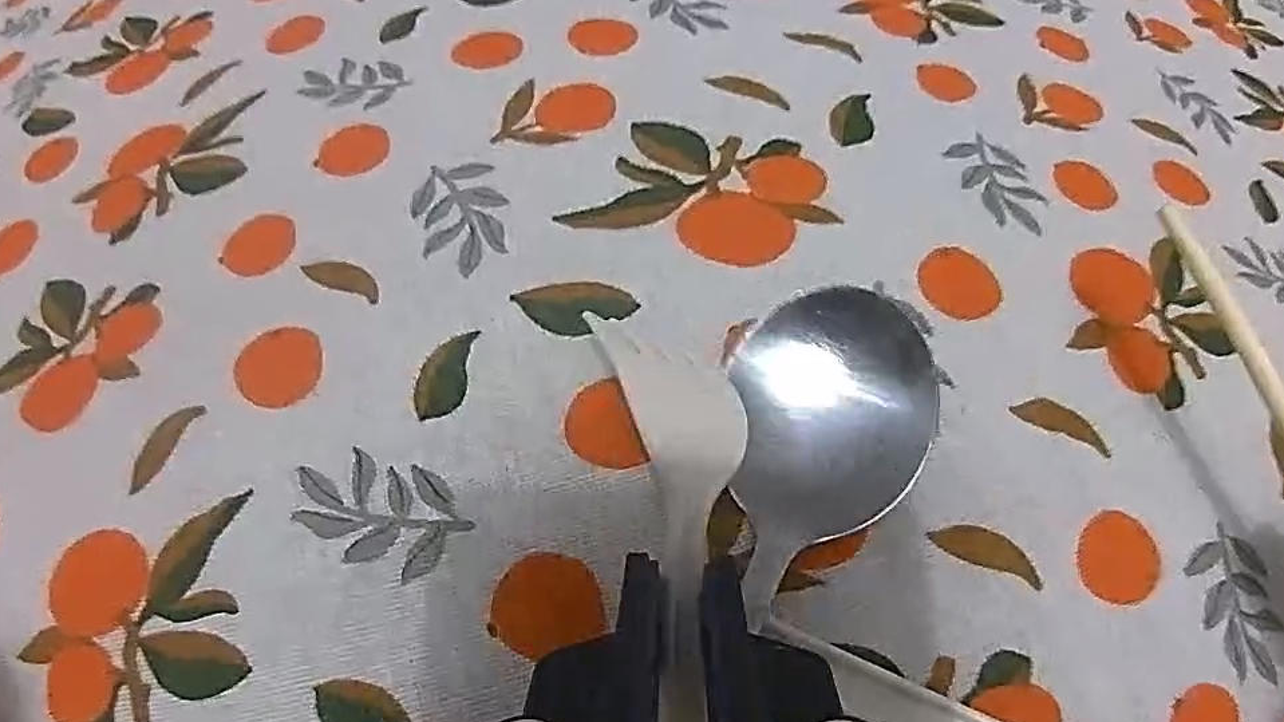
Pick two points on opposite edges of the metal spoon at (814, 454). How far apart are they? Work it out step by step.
Actual span ≈ 3.7 cm
Edges: (744, 456), (930, 451)
Apparent span = √((930 − 744)² + (456 − 451)²) = 186 px
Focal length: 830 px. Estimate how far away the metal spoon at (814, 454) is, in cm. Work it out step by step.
Distance = focal length × actual span ÷ apparent span = 830 × 3.7 ÷ 186 = 16.5 cm
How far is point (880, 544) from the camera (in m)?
0.153
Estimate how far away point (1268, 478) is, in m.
0.163
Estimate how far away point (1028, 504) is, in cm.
15.8
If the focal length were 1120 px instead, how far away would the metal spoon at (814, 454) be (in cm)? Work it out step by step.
Distance = focal length × actual span ÷ apparent span = 1120 × 3.7 ÷ 186 = 22.3 cm
